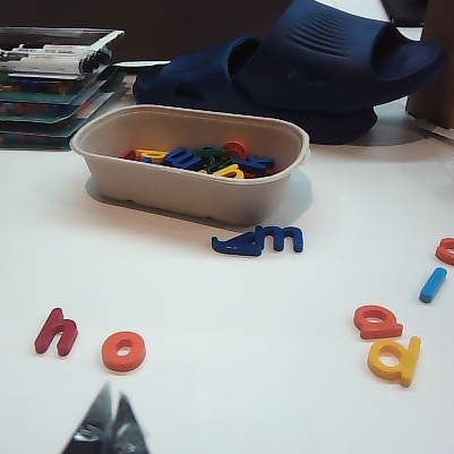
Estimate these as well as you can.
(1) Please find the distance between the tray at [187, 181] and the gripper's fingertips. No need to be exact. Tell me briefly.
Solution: approx 0.28 m
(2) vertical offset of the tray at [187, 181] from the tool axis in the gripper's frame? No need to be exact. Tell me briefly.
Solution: It's 0.10 m down in the gripper's frame.
